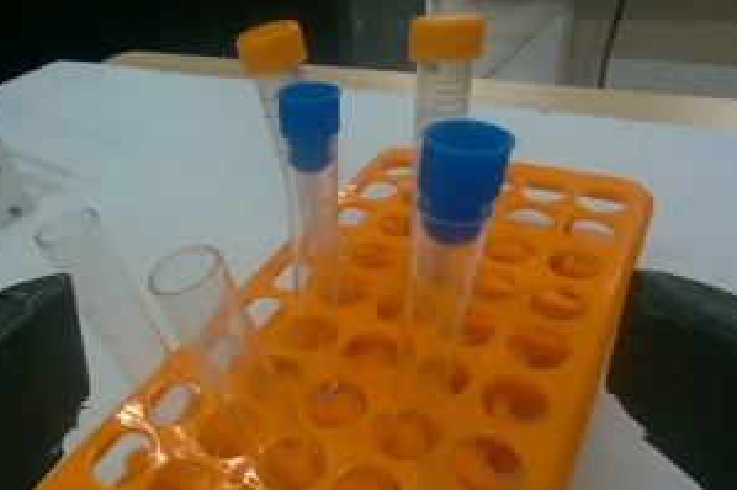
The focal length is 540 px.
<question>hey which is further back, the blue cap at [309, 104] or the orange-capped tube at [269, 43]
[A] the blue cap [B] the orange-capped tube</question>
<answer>B</answer>
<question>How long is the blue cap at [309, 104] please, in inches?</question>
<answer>0.9 inches.</answer>
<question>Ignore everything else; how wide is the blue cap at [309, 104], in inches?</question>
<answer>0.6 inches.</answer>
